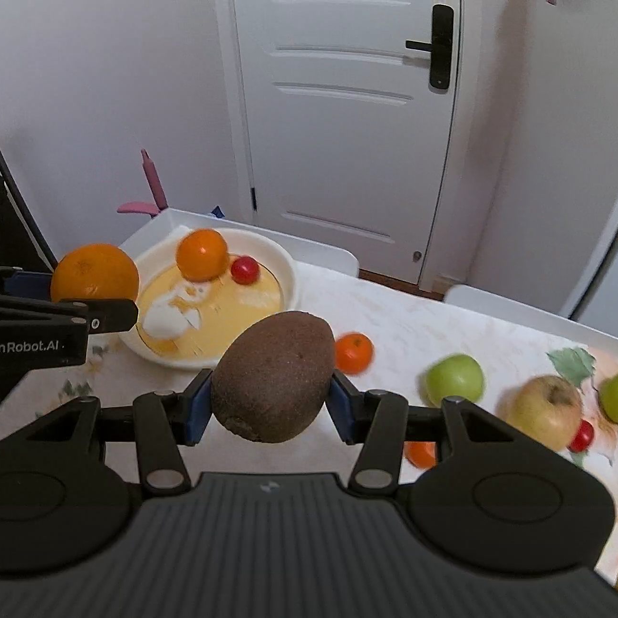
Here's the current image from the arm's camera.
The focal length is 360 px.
The width of the red cherry tomato near x=246, y=271 is 33 mm.
The camera sees the red cherry tomato near x=246, y=271 at a depth of 387 mm.
From the lens, the green apple near x=457, y=374 is about 251 mm away.
